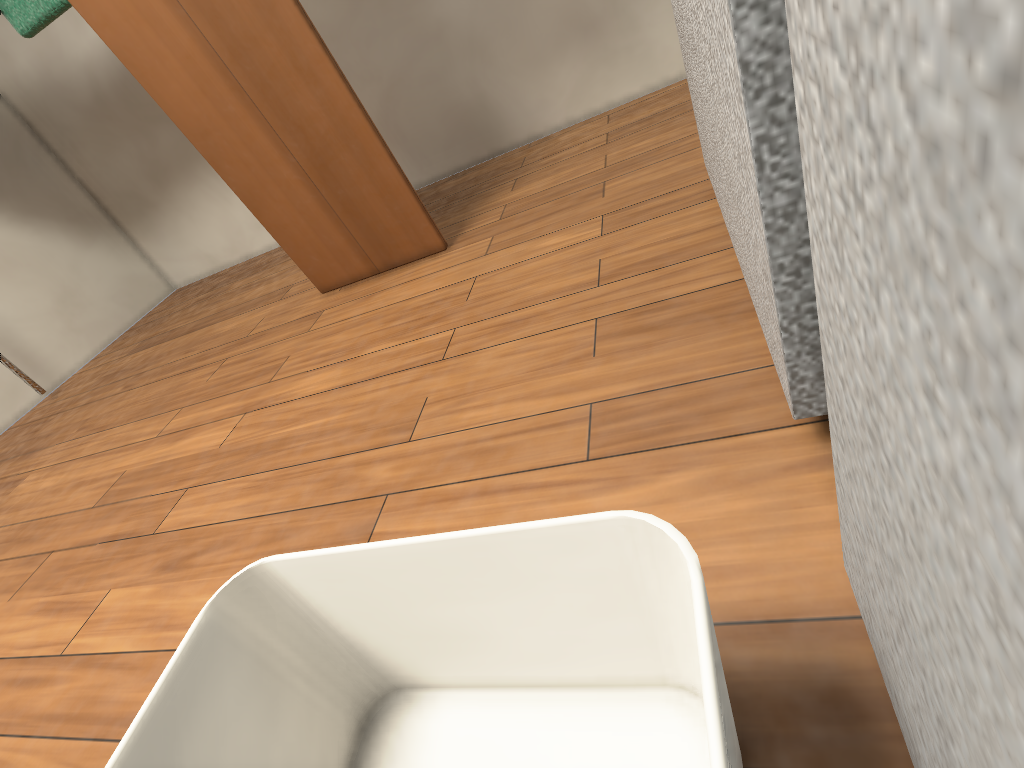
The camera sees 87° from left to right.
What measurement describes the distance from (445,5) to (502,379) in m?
1.900

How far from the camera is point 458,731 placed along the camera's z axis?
1.894 ft

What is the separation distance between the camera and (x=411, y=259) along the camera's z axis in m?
1.853

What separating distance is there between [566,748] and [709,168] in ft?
3.601

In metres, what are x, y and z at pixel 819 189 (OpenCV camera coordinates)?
(0.148, -0.093, 0.258)

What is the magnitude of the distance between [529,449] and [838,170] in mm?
703

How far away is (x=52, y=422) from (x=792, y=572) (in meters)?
2.730

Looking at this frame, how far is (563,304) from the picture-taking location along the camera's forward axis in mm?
1206

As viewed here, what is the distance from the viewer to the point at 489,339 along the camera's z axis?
122.4cm

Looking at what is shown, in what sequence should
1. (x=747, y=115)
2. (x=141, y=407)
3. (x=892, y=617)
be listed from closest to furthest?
(x=892, y=617) < (x=747, y=115) < (x=141, y=407)

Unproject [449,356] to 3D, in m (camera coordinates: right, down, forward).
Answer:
(-0.144, -0.064, 1.241)

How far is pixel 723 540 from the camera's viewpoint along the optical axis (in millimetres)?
629

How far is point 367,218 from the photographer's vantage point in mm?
1749

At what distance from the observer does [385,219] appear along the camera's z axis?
1745mm

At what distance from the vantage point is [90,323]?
286.6 cm

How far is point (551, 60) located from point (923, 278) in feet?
8.110

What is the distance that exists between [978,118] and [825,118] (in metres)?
0.125

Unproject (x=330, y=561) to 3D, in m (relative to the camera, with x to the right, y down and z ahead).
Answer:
(-0.170, 0.166, 0.502)

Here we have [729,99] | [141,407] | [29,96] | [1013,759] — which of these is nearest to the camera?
[1013,759]

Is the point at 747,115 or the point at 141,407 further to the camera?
the point at 141,407

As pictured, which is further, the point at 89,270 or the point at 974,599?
the point at 89,270

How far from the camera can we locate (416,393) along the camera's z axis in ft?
3.856

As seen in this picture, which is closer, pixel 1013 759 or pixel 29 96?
pixel 1013 759
